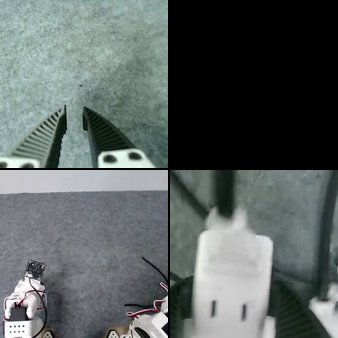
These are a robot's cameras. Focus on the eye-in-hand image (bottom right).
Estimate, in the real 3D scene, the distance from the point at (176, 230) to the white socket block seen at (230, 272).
Approx. 0.044m

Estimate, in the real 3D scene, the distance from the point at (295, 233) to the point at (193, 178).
Approx. 0.060m

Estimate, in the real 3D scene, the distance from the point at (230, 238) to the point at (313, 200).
Approx. 0.054m

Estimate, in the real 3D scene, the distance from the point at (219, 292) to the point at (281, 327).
Approx. 0.030m

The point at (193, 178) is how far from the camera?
Approx. 0.129m

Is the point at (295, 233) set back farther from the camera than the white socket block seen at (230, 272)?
Yep

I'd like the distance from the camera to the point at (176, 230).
Approx. 0.134m

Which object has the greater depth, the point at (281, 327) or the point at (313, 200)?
The point at (313, 200)

